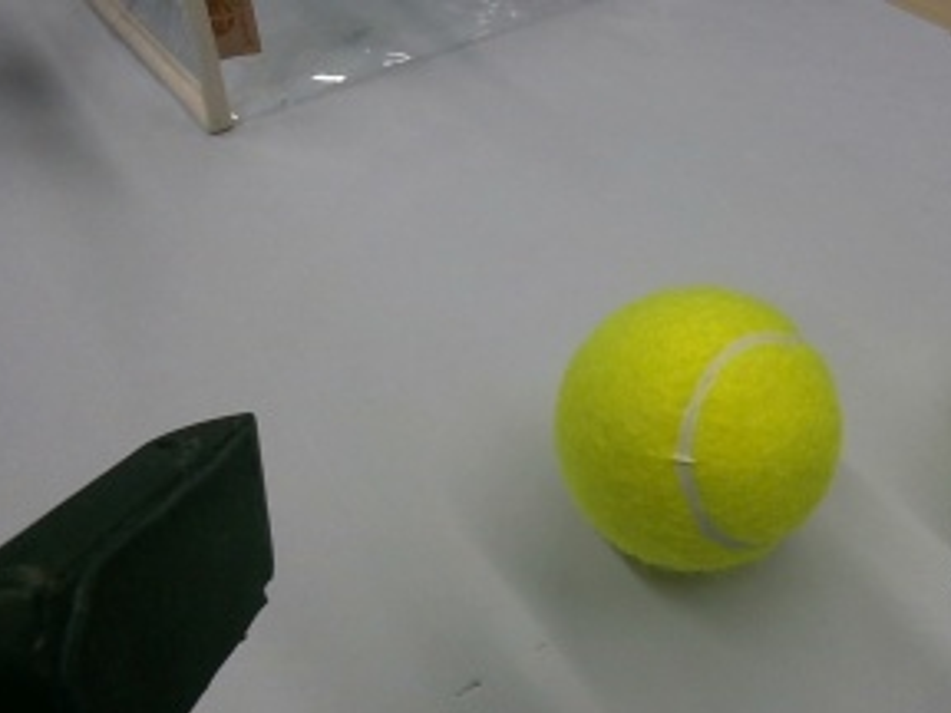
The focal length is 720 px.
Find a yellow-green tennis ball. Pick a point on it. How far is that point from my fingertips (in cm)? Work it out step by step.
Where the fingertips would meet: at (610, 437), depth ~ 11.2 cm
Yellow-green tennis ball: at (698, 417), depth ~ 14.3 cm
Ahead = object depth - fingertip depth = 14.3 - 11.2 = 3.1 cm
Right of the fingertips ~ 2.0 cm
Down from the fingertips ~ -0.2 cm
Distance = sqrt(ahead**2 + right**2 + down**2) = sqrt(3.1**2 + 2.0**2 + (-0.2)**2) = 3.7 cm
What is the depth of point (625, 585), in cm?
18.4
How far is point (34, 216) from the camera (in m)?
0.263
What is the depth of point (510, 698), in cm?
16.7
